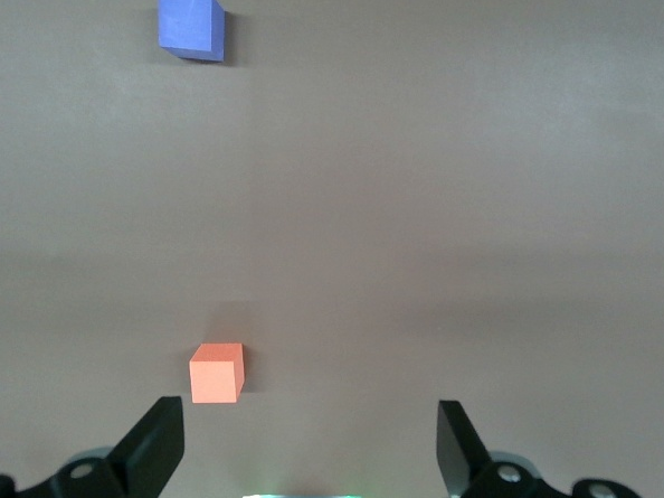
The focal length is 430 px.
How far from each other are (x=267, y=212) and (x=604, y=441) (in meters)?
0.658

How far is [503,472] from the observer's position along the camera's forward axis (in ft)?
0.338

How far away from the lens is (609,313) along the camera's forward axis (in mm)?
642

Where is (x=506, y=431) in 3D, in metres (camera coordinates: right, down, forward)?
(0.283, 0.295, 0.687)

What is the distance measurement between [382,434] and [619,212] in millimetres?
489

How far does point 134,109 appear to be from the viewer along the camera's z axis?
567 mm

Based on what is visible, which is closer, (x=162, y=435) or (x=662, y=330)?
(x=162, y=435)

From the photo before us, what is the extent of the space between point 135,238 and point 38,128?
18.6 centimetres

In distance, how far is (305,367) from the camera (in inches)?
25.82

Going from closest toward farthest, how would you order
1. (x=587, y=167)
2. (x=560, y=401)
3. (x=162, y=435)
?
(x=162, y=435) → (x=587, y=167) → (x=560, y=401)

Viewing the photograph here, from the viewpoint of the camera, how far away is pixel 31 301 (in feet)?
2.052

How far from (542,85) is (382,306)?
371 millimetres

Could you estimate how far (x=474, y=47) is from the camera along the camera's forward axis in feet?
1.821

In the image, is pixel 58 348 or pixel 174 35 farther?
pixel 58 348

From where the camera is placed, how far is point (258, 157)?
0.584 meters

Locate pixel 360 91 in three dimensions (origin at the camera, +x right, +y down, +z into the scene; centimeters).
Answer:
(3.8, -20.7, 56.6)

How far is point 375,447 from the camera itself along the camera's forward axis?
0.691 meters
